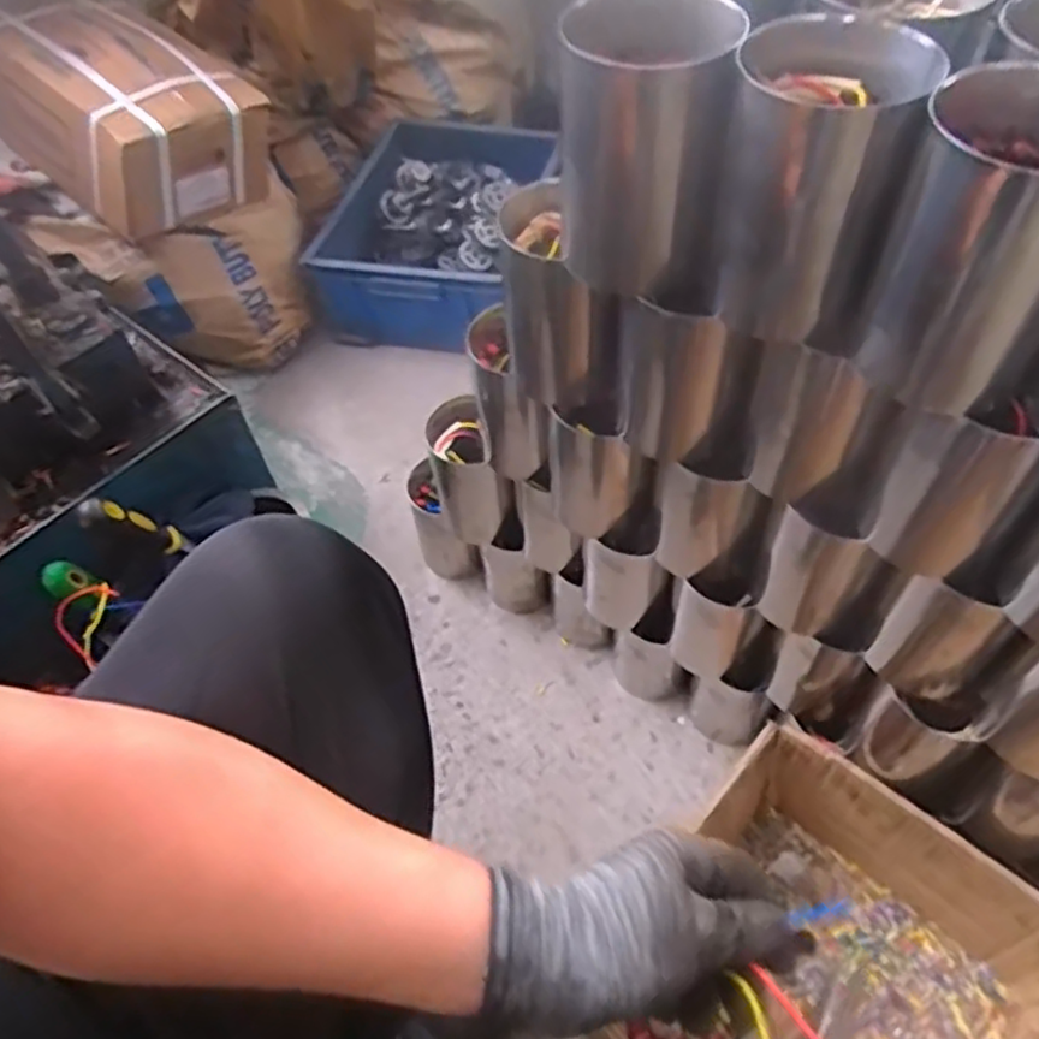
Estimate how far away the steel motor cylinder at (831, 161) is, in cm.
42.7
